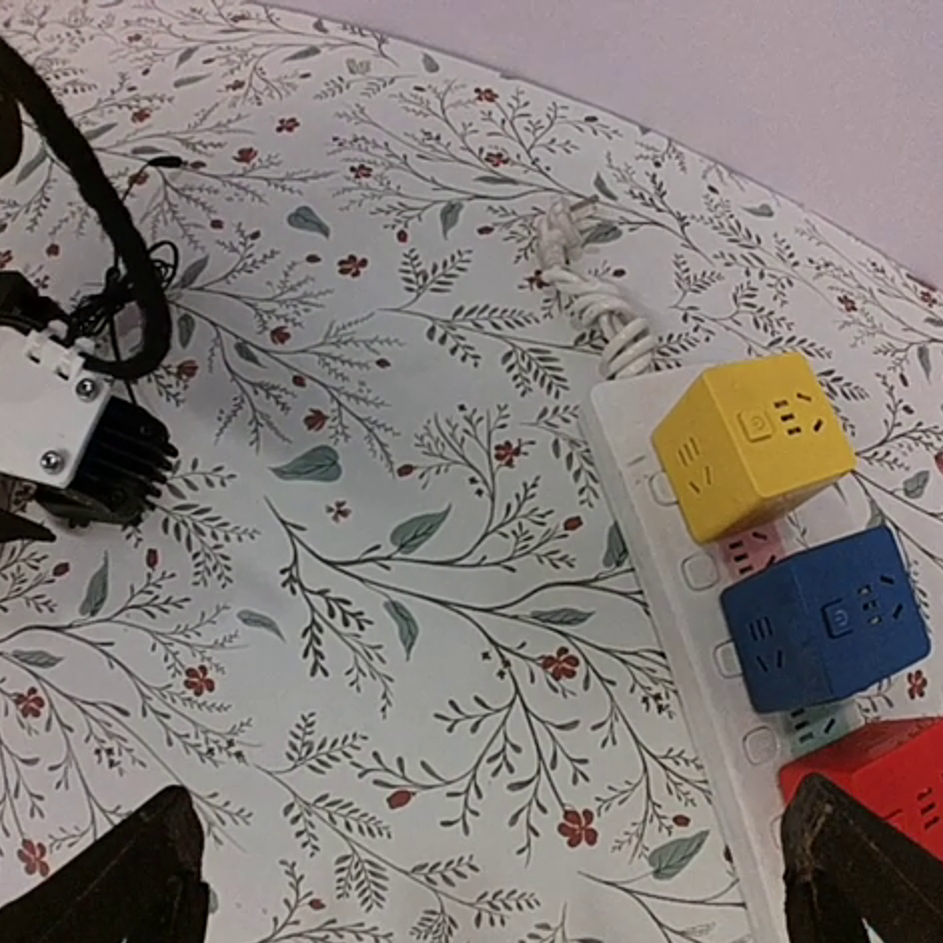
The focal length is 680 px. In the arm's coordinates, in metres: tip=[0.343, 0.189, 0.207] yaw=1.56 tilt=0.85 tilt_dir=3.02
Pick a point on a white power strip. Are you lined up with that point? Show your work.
White power strip: at (745, 745)
Spot straight below the gripper: (431, 784)
Gap right in the image ≈ 0.133 m
Gap up in the image ≈ 0.009 m
Image right, in the arm's axes = (cos(yaw), sin(yaw)) = (cos(1.56), sin(1.56)) = (0.011, 1.000)
Image up, in the arm's axes = (-sin(yaw), cos(yaw)) = (-1.000, 0.011)
Move = gap right × image right + gap up × image up = 0.133 × (0.011, 1.000) + 0.009 × (-1.000, 0.011) = (-0.008, 0.133) m
New position = tip + move = (0.343, 0.189) + (-0.008, 0.133) = (0.335, 0.322) m
Distance to move = √((-0.008)² + 0.133²) = 0.133 m
Lined up (within 0.02 m)? 0.133 ≥ 0.02, so no
